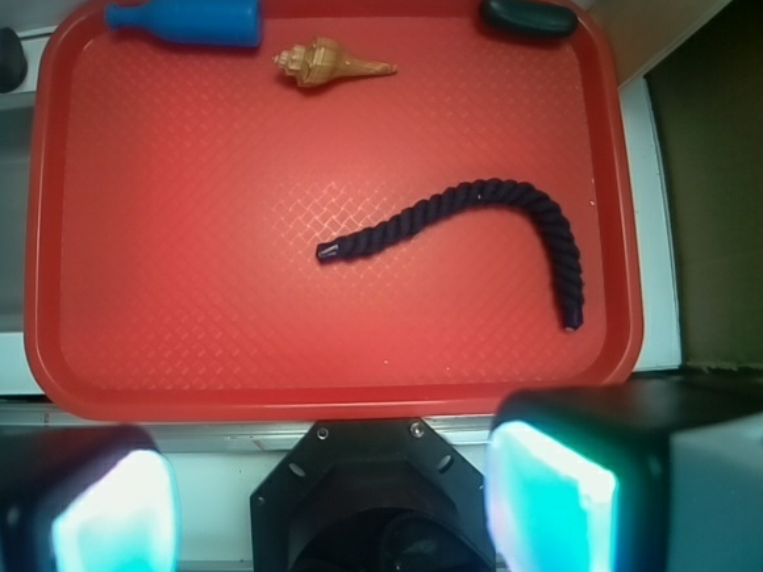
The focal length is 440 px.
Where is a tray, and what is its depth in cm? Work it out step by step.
Pixel: (199, 349)
Opposite edges: (30, 207), (630, 193)
Size in pixels = √((630 − 30)² + (207 − 193)²) = 600 px
Real size ≈ 42.7 cm
Distance from the camera = focal length × real size / size in pixels = 440 × 42.7 / 600 = 31.3 cm
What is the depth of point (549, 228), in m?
0.301
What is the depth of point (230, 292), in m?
0.304
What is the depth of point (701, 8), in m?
0.219
